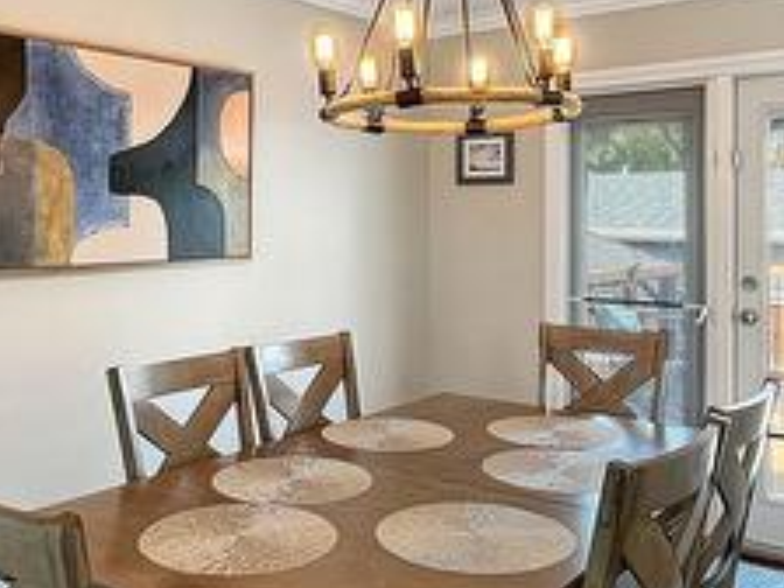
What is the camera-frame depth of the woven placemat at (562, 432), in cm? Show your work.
Opposite edges: (487, 430), (621, 434)
Real span parallel to the image plane ≈ 38.7 cm
Span in pixels = sqrt((621 - 487)^2 + (434 - 430)^2) = 134 px
Focal length ≈ 860 px
Distance from the camera = focal length * real span / span in pixels = 860 * 38.7 / 134 = 248.4 cm
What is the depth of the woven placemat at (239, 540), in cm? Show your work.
Opposite edges: (137, 539), (338, 539)
Real span parallel to the image plane ≈ 38.9 cm
Span in pixels = 338 - 137 = 201 px
Distance from the camera = focal length * real span / span in pixels = 860 * 38.9 / 201 = 166.4 cm
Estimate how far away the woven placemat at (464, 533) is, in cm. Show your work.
Opposite edges: (375, 538), (578, 538)
Real span parallel to the image plane ≈ 39.7 cm
Span in pixels = 578 - 375 = 203 px
Distance from the camera = focal length * real span / span in pixels = 860 * 39.7 / 203 = 168.2 cm
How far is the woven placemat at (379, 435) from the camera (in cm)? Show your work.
Opposite edges: (320, 434), (454, 434)
Real span parallel to the image plane ≈ 38.1 cm
Span in pixels = 454 - 320 = 134 px
Distance from the camera = focal length * real span / span in pixels = 860 * 38.1 / 134 = 244.5 cm
